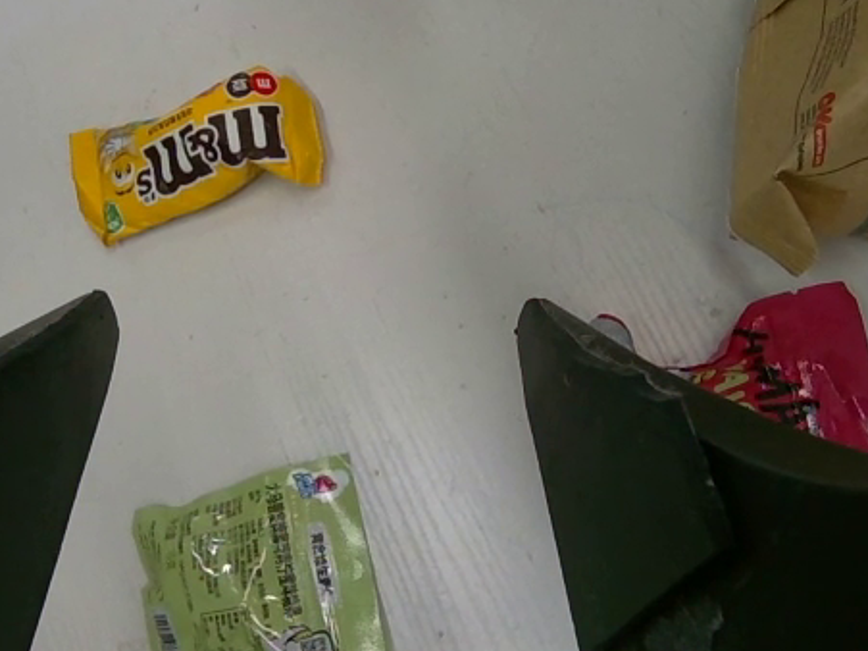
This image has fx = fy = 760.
Query: Could you work out how far sideways the hand has to go to line up with the red packet seen at (793,361)?
A) left 158 millimeters
B) right 158 millimeters
Result: B
Query: Tell me how far the end effector's fingertips are from the yellow packet seen at (143,174).
A) 225 millimeters
B) 399 millimeters
Result: A
Query: Which way must you shift to be aligned with the tan chip bag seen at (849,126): left or right?
A) left
B) right
Result: B
Query: How far is the light green packet seen at (258,569) from the end effector fingertips?
A) 69 millimeters
B) 41 millimeters
C) 115 millimeters
D) 191 millimeters
Result: D
Query: What's the approach-axis offset to the red packet seen at (793,361) from the fingertips?
A) 69 millimeters
B) 46 millimeters
C) 31 millimeters
Result: B
